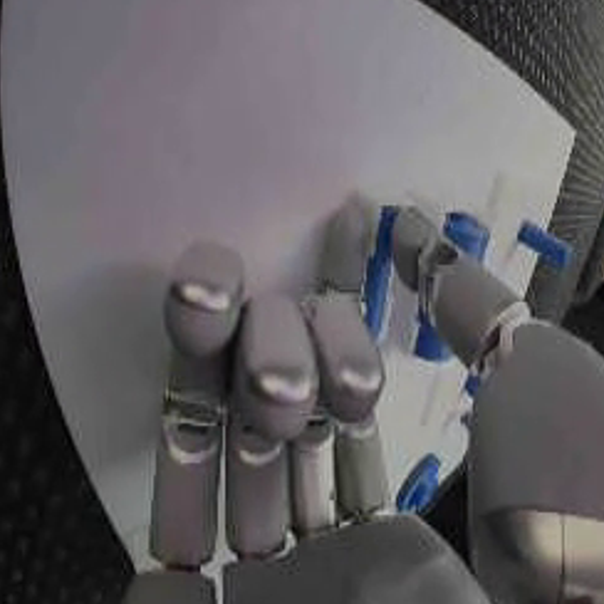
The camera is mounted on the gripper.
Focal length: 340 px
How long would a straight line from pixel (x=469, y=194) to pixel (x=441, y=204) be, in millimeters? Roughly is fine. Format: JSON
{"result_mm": 26}

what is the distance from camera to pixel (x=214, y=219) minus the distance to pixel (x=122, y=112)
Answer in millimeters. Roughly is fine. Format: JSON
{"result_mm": 25}

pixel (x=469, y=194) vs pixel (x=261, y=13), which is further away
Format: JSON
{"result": "pixel (x=469, y=194)"}

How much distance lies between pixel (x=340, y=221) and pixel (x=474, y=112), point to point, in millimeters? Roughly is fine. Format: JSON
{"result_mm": 89}

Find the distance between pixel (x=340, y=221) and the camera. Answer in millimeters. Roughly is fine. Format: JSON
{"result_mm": 126}

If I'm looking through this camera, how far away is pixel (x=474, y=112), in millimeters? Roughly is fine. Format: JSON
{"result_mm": 143}

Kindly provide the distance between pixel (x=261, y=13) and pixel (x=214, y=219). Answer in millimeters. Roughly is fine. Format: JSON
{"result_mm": 49}

